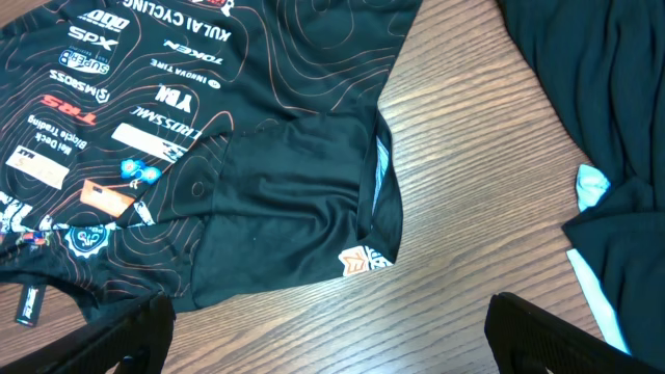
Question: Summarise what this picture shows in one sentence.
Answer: A dark jersey covered in sponsor logos lies crumpled on a wood-grain surface, with another dark cloth to the right and two black gripper tips at the bottom edge.

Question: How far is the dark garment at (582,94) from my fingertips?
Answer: 32.3 centimeters

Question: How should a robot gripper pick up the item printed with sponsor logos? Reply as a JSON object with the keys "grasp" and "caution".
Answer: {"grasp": "pinch a raised fold or loose edge of the fabric and lift slowly", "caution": "avoid snagging or pulling hard on the thin, stretchy cloth"}

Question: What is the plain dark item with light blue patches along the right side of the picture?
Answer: It is a piece of dark fabric, probably a garment.

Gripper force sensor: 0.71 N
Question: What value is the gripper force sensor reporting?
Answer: 0.71 N

